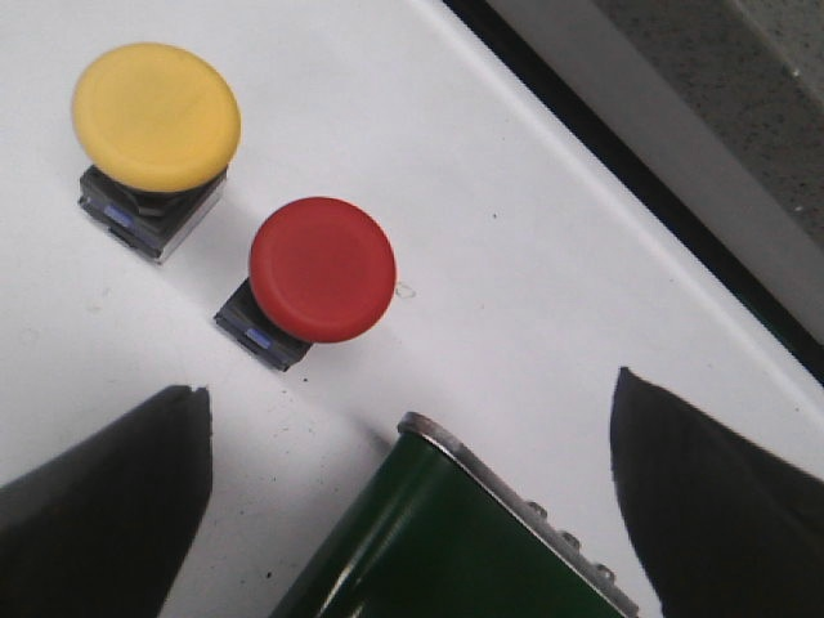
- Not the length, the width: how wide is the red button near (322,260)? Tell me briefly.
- To fit around the red button near (322,260), the fingers should spread 3.7 cm.
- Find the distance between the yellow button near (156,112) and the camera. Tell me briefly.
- The yellow button near (156,112) appears at a camera distance of 15.3 cm.
